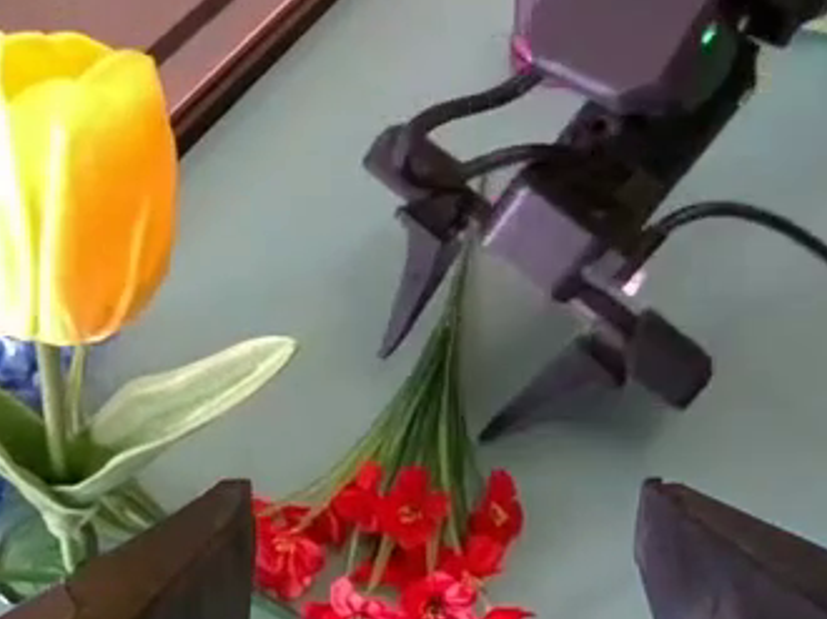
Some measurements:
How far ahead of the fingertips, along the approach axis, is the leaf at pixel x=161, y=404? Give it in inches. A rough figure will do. About 3 in.
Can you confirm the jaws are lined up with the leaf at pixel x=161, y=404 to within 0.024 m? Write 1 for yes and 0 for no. 0
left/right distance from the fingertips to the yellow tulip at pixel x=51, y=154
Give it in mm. Left by 51 mm.
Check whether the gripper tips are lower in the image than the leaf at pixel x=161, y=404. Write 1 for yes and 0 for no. 1.
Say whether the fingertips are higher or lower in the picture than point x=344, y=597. Higher.
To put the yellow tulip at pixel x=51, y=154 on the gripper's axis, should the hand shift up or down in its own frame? Up.
